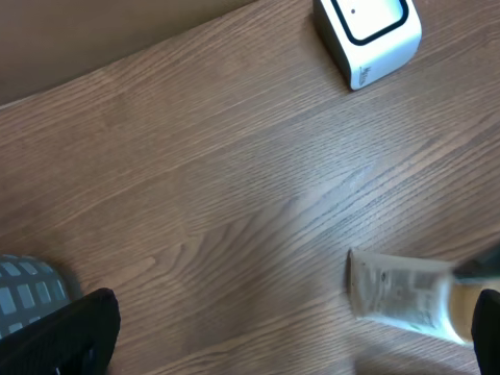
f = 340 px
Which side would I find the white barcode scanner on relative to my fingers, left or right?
Going by the photo, right.
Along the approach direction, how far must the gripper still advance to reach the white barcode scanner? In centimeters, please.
It's 32.5 cm.
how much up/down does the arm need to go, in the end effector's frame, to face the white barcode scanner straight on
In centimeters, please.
Estimate: 6.6 cm up.
